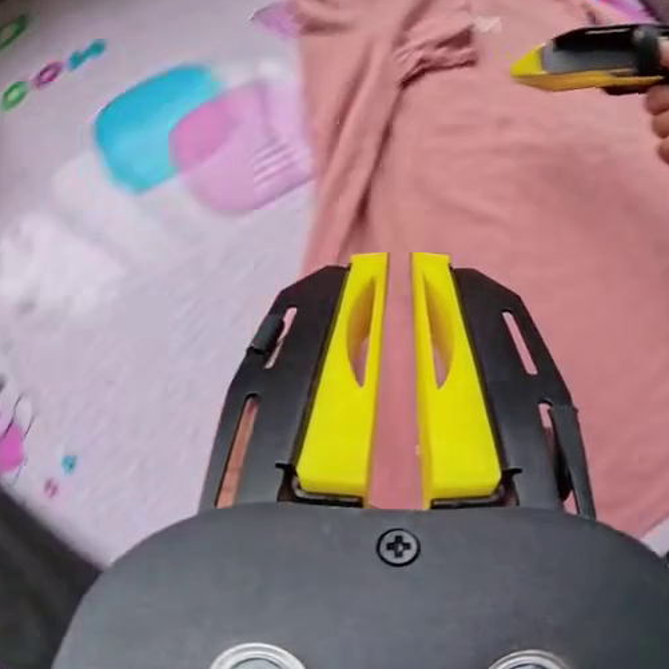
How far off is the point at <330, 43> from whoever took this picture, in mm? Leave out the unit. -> 309
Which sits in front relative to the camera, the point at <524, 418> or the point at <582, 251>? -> point at <524, 418>
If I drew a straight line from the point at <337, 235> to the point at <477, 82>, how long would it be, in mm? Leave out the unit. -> 238
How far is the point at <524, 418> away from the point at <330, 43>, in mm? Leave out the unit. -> 395
